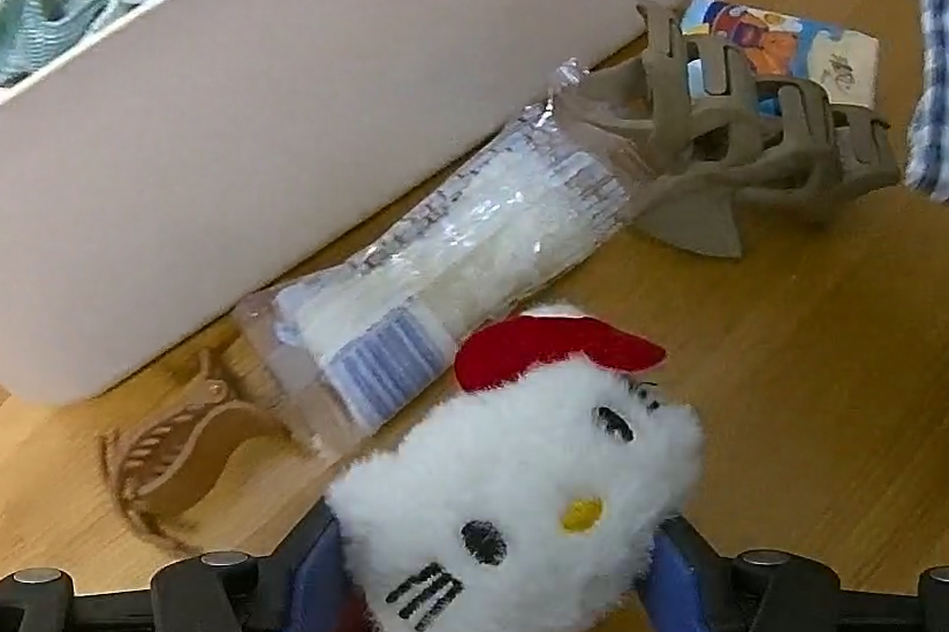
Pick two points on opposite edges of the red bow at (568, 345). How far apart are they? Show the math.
True span ~ 3.4 cm
Edges: (455, 358), (640, 337)
Apparent span = sqrt((640 - 455)**2 + (358 - 337)**2) = 186 px
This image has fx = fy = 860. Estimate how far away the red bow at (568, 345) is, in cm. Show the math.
Distance = focal length * true span / apparent span = 860 * 3.4 / 186 = 15.7 cm
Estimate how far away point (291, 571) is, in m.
0.114
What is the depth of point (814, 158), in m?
0.214
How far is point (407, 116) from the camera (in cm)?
22.7
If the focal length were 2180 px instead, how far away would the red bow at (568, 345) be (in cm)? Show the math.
Distance = focal length * true span / apparent span = 2180 * 3.4 / 186 = 39.8 cm
